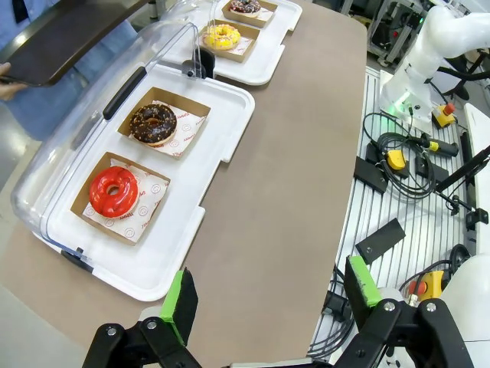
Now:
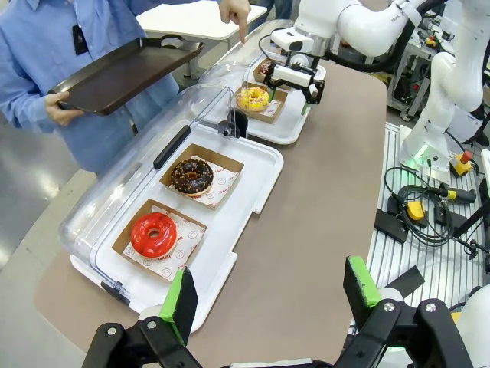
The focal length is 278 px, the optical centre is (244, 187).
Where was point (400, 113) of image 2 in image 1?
[378, 59]
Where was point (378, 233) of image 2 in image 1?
[356, 181]
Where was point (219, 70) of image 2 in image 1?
[183, 6]
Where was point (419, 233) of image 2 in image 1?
[399, 184]
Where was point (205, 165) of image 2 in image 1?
[167, 110]
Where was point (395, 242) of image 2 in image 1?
[374, 192]
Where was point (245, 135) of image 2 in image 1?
[212, 75]
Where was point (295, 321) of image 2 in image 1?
[271, 281]
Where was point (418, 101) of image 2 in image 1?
[397, 48]
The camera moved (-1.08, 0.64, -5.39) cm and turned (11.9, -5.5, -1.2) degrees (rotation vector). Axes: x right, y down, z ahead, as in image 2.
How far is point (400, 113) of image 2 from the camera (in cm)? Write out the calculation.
In image 1: (378, 59)
Lens distortion: too large to triangulate
Depth by eye: about 228.1 cm
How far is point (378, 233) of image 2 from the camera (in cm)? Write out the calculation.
In image 1: (356, 181)
Lens distortion: too large to triangulate
Depth by eye: about 72.0 cm
